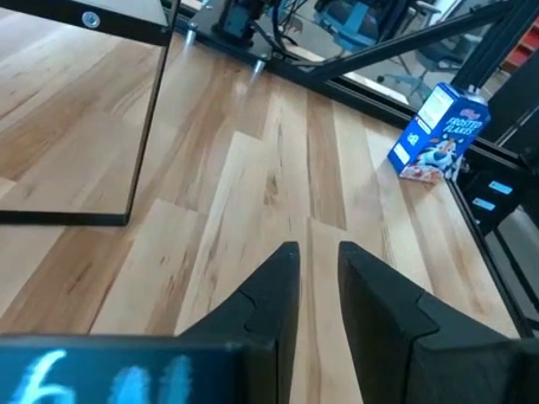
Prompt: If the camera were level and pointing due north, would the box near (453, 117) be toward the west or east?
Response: east

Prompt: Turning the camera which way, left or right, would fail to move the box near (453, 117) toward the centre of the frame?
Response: left

